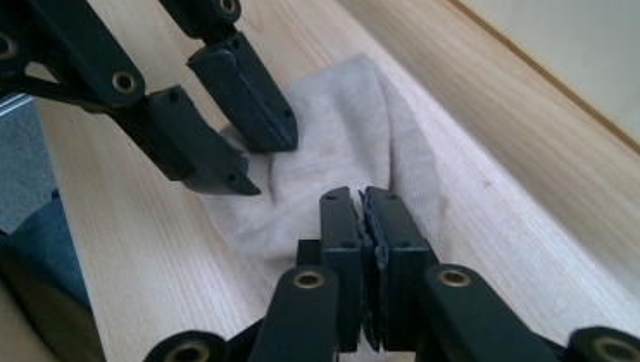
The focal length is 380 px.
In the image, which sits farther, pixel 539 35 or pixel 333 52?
pixel 333 52

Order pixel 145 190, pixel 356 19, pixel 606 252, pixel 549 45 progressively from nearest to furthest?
pixel 606 252 → pixel 549 45 → pixel 145 190 → pixel 356 19

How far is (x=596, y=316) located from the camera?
0.12 metres

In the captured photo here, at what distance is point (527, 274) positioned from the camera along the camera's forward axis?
13.0 centimetres

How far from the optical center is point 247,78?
0.377ft

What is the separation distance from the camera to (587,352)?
0.05 meters

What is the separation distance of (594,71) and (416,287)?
12.9cm

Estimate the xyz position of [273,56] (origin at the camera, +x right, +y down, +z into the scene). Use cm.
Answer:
(-2.4, -6.4, 19.5)

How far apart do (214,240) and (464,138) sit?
0.369ft

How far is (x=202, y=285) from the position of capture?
14.7cm

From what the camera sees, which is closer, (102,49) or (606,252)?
(102,49)

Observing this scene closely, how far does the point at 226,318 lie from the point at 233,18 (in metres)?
0.10

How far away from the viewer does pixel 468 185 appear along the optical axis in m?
0.15

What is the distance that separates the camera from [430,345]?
5.9 centimetres

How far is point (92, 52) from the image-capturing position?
0.08 m

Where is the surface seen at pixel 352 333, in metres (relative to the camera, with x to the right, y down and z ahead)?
(0.006, 0.026, 0.063)

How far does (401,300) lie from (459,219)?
89mm
